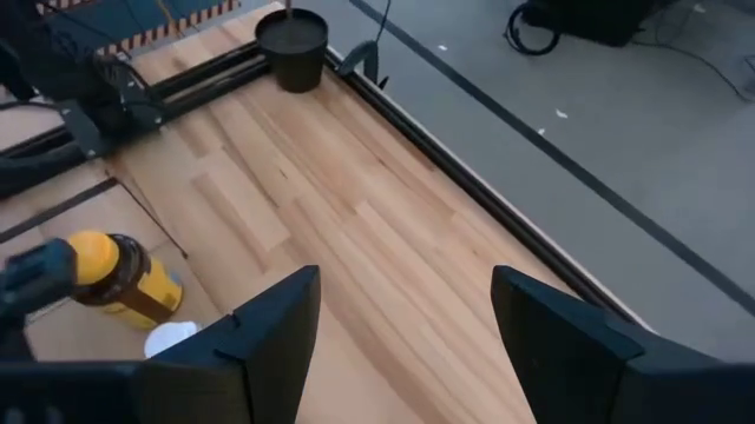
Input: Which way should the yellow-lidded jar slide to get farther from the centre of the photo, right or left?
Output: Left.
Input: To tow the yellow-lidded jar further from the centre of the photo, which side of it should the rope be tied to, right or left?
Output: Left.
Input: Where would you grab the white cap located at (169, 333), its left or right side, to pull it in toward the middle of the image?
Output: Right.
